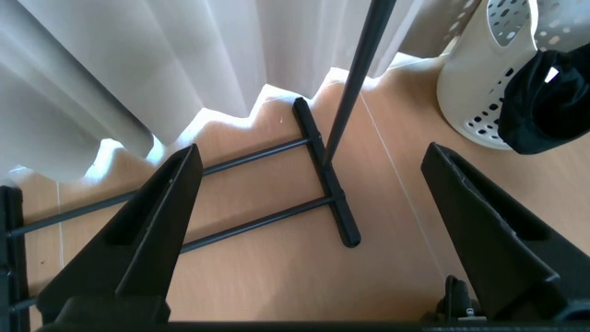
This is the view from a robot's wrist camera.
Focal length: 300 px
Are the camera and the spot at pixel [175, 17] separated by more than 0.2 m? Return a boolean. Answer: true
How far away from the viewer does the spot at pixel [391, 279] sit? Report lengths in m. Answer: roughly 0.697 m
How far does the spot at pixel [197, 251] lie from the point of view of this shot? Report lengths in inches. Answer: roughly 28.0 in
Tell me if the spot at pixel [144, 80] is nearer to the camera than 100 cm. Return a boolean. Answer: true
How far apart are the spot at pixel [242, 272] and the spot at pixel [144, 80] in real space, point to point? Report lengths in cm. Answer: roughly 45.6 cm
